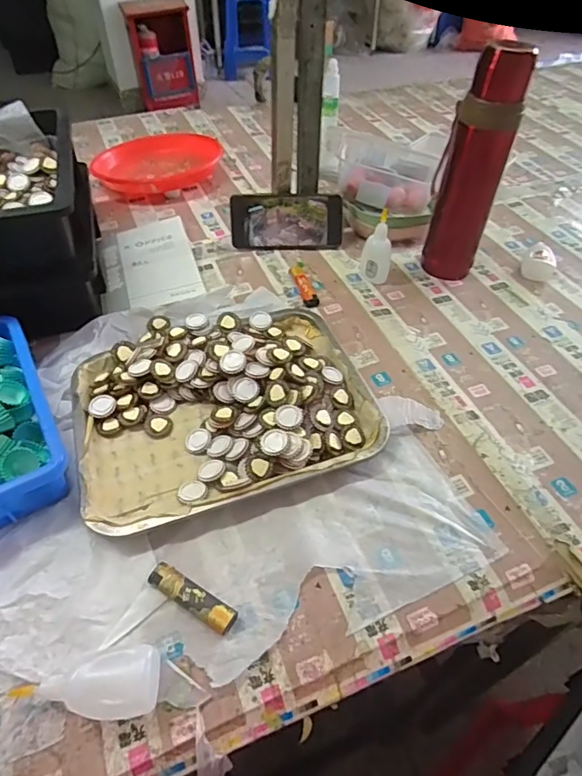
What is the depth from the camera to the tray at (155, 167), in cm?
90.0
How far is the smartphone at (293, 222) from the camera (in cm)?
73.5
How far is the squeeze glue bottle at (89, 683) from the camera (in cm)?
35.0
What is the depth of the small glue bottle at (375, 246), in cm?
66.8
